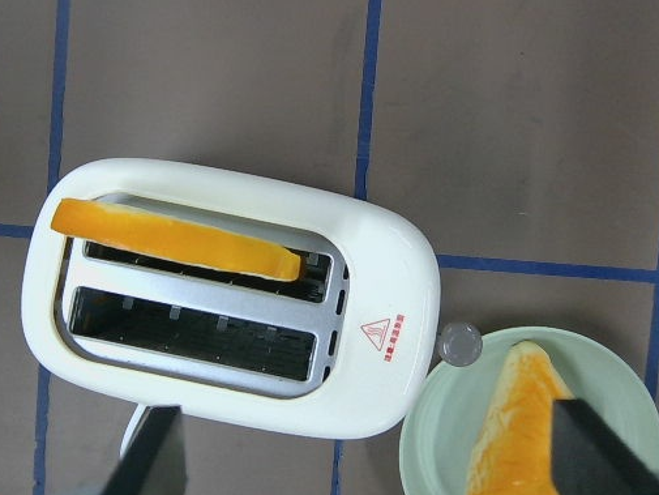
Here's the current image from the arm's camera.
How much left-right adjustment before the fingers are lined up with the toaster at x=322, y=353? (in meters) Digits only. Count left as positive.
+0.011

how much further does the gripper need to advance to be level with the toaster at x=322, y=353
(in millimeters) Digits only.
154

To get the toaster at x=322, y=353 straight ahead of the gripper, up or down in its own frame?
down

